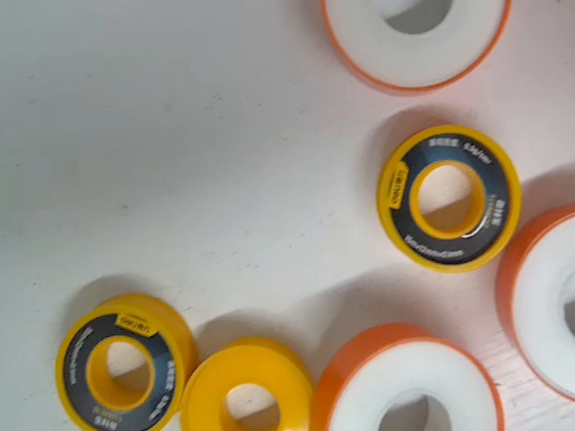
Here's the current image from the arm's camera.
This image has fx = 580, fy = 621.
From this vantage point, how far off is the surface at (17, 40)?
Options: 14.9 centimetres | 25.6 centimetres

25.6 centimetres

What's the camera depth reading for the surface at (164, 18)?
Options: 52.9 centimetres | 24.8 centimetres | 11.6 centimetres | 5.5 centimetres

24.8 centimetres

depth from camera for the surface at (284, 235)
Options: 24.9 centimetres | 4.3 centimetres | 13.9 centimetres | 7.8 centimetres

24.9 centimetres

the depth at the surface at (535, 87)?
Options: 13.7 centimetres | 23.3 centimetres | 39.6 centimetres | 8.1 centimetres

23.3 centimetres

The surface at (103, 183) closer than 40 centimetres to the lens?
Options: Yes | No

Yes

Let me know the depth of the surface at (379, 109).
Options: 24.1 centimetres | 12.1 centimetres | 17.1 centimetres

24.1 centimetres

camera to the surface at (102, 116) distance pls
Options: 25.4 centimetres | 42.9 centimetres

25.4 centimetres

